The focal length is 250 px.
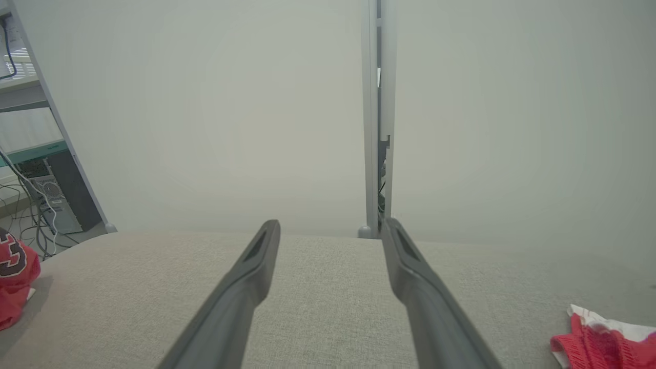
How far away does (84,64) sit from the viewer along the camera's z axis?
0.69 meters

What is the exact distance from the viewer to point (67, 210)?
1.39 metres

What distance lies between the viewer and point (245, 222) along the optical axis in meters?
0.83

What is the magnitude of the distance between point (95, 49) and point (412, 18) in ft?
2.74

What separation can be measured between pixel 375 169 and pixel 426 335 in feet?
2.12

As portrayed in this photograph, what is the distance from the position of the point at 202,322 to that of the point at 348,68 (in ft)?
2.10

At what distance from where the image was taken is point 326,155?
69.0 centimetres

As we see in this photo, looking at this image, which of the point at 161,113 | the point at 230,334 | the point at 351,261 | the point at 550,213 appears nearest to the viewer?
the point at 230,334

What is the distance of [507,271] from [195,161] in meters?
0.81

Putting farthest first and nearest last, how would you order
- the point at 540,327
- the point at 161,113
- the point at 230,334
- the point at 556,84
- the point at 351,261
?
the point at 161,113 > the point at 556,84 > the point at 351,261 > the point at 540,327 > the point at 230,334

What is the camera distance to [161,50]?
0.65 metres

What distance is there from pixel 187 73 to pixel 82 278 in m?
0.54

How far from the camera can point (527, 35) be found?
498 millimetres

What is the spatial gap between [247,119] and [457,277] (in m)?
0.62

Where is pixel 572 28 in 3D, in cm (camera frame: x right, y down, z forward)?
(49.5, -35.6, 47.5)

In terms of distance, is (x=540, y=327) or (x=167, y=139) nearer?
(x=540, y=327)

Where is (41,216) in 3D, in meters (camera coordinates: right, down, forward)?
(-1.627, 0.066, 1.368)

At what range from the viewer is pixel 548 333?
0.25m

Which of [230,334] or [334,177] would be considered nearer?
[230,334]

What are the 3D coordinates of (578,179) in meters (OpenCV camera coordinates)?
(0.607, -0.063, 0.586)

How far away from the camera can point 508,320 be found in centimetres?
27.3

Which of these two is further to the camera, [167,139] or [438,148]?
[167,139]

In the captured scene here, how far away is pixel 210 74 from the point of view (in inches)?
25.63
